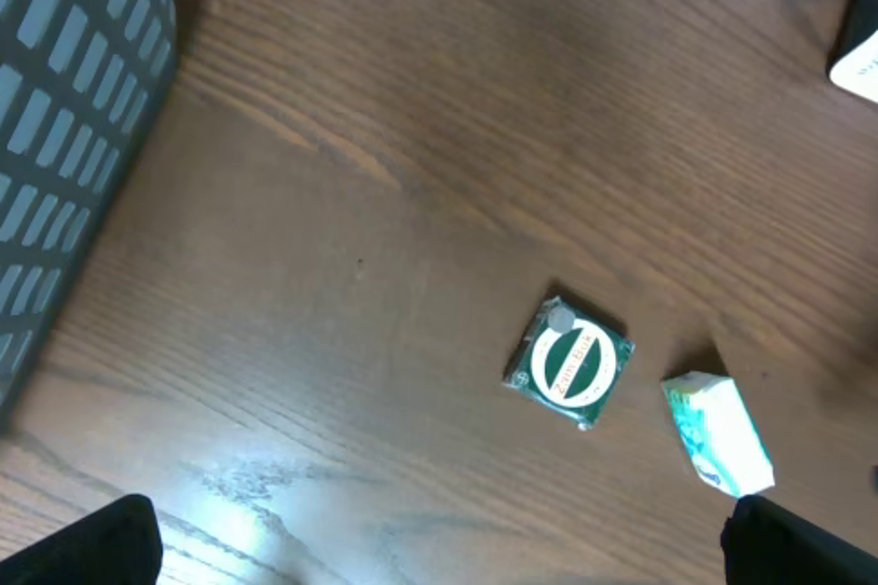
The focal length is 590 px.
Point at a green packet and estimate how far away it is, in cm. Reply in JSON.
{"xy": [571, 357], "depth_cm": 37.7}
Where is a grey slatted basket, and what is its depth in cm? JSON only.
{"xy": [11, 86], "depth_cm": 21.0}
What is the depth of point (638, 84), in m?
0.41
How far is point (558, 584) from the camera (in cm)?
40.0
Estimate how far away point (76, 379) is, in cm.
36.5
